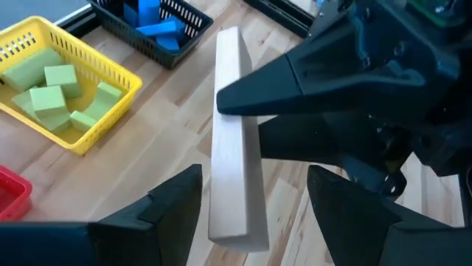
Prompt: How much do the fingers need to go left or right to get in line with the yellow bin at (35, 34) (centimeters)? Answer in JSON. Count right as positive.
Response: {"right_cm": -26.0}

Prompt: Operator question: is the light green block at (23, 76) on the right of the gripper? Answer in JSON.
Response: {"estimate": false}

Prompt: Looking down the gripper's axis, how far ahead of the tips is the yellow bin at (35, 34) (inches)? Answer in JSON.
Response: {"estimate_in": 8.5}

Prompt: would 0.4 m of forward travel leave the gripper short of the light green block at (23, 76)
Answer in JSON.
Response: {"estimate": false}

